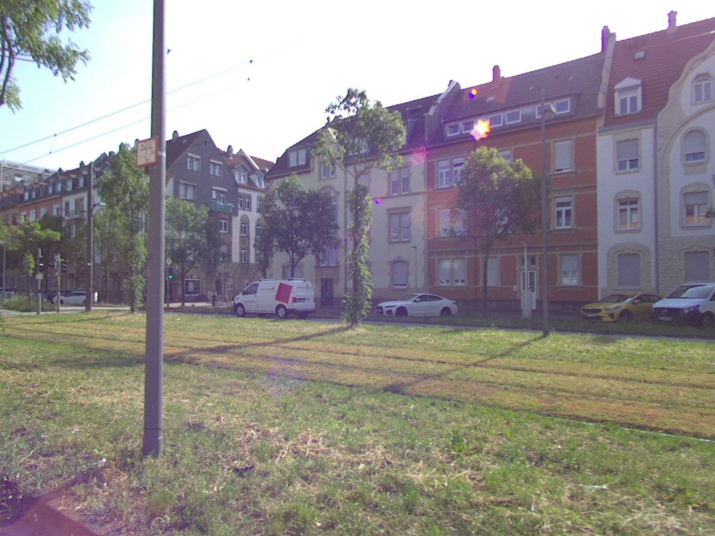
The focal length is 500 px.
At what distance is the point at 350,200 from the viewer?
16130mm

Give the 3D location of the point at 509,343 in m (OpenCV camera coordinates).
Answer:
(3.56, 1.74, 12.24)

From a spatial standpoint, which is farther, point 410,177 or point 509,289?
point 410,177

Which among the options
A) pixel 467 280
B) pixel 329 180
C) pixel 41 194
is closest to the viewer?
pixel 467 280

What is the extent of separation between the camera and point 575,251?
32380mm

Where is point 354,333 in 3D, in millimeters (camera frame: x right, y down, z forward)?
(-121, 1858, 14621)

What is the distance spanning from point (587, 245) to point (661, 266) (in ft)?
12.7

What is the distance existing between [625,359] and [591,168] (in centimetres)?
2495

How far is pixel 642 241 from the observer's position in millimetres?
30547

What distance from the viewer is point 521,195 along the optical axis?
963 inches

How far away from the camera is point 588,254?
32.0 m

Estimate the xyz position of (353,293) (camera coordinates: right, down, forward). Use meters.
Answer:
(-0.15, 0.82, 16.19)

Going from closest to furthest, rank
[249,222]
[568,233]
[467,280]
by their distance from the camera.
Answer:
[568,233] → [467,280] → [249,222]

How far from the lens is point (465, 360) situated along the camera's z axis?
985 cm

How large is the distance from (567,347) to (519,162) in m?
16.0

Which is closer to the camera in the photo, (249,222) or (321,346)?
(321,346)

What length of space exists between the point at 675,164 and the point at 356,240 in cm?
2270

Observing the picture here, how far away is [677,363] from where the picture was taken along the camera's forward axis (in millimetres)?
9682

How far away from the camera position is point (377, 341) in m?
13.1

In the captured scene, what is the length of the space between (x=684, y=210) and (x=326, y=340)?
83.0 feet

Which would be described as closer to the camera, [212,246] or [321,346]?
[321,346]

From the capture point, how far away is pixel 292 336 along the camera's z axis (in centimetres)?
1435

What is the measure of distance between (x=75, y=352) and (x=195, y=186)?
169 ft
